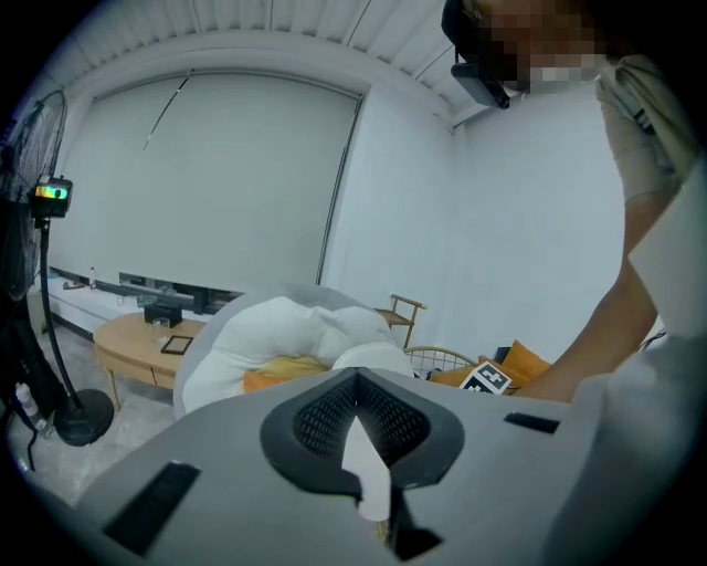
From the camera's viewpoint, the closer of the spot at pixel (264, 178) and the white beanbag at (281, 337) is the white beanbag at (281, 337).
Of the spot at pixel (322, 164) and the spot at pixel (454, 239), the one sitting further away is the spot at pixel (454, 239).
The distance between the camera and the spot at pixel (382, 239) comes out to 1190 mm.
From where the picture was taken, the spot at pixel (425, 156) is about 1224 mm away.
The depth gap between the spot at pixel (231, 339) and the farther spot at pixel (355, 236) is 732 mm.
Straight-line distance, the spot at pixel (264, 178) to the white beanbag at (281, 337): 1160 mm.
